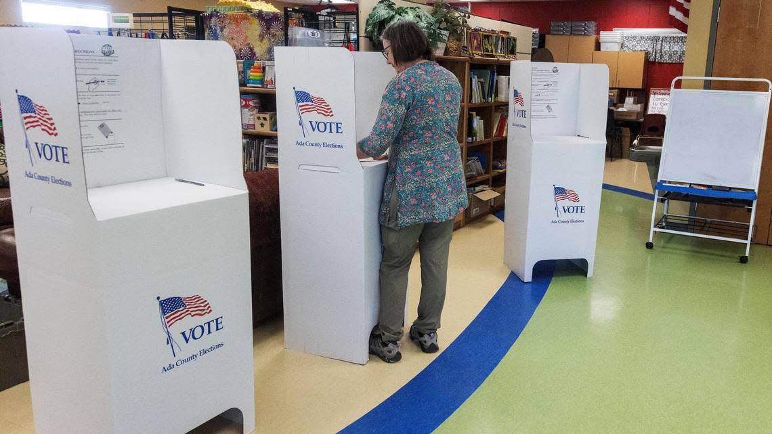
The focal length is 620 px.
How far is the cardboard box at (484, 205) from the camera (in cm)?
620.3
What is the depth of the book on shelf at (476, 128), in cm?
614.8
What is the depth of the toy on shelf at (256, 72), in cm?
549.6
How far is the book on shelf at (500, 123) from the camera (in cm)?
678.9
